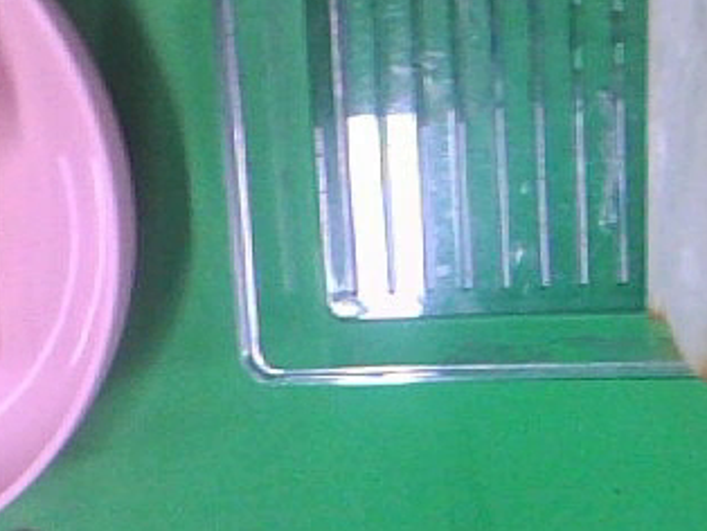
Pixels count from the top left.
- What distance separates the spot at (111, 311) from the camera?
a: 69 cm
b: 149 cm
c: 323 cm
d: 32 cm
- d
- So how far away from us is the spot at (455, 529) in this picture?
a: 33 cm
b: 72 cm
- a
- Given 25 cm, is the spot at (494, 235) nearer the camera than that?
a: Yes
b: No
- b
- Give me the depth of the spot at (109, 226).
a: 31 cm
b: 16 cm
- a
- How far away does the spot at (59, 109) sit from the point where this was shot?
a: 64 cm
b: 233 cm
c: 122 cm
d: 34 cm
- d
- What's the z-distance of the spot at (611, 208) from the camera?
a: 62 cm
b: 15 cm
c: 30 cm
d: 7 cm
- c
